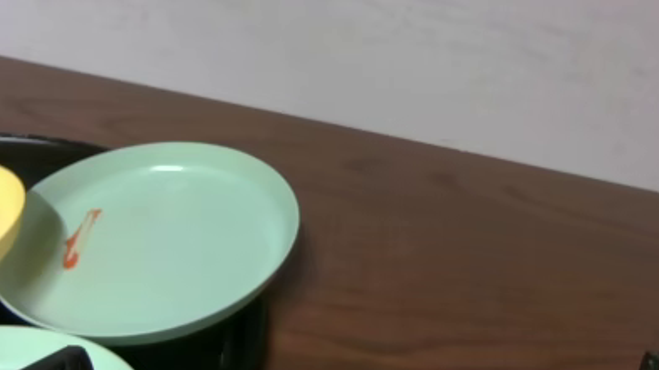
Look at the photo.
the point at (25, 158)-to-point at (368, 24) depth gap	13.8 cm.
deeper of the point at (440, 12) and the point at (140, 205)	The point at (440, 12).
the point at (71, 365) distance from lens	8.8 cm.
